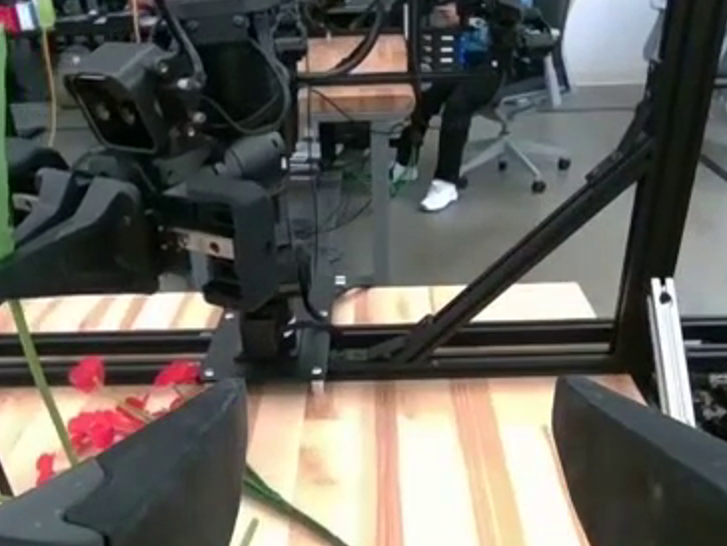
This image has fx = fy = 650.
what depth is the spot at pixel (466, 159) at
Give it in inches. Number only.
131.1
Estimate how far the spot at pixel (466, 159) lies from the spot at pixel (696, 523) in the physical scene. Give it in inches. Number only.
131.9
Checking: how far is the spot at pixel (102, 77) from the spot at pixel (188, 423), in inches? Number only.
11.2
